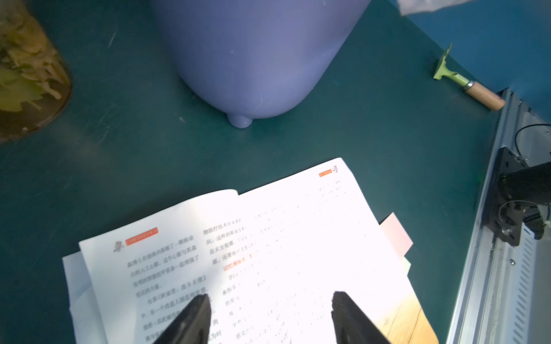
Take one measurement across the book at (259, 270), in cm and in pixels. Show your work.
Actual size ≈ 32.5 cm
Endpoints: (86, 318), (385, 236)
Size in pixels = sqrt((385 - 86)^2 + (318 - 236)^2) = 310 px
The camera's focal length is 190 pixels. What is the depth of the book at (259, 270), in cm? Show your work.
Distance = focal length * actual size / size in pixels = 190 * 32.5 / 310 = 19.9 cm
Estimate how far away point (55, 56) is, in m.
0.197
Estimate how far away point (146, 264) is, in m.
0.165
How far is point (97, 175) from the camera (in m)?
0.196
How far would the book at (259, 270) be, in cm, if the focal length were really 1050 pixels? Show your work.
Distance = focal length * actual size / size in pixels = 1050 * 32.5 / 310 = 110.1 cm
